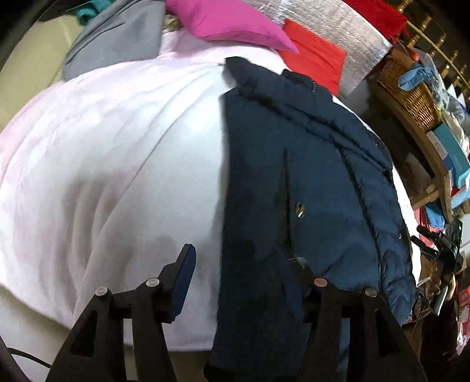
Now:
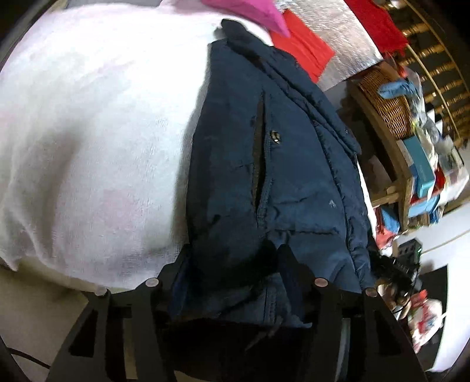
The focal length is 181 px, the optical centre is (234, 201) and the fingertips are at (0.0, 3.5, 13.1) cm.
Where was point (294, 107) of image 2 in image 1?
[319, 145]
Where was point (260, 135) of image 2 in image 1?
[285, 212]
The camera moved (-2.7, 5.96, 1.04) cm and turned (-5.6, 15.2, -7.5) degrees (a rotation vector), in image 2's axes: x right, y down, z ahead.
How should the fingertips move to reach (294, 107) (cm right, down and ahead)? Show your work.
Same point in image 1: (319, 145)
Lens distortion: too large to triangulate
Estimated depth: about 26.2 cm
Right of the camera: about 10.0 cm
Down from the camera: about -15.7 cm
Offset = (right, down, depth) - fingertips = (10.0, -15.7, 26.2) - (0.0, 3.5, 13.1) = (10.0, -19.2, 13.1) cm
Between the fingers? no
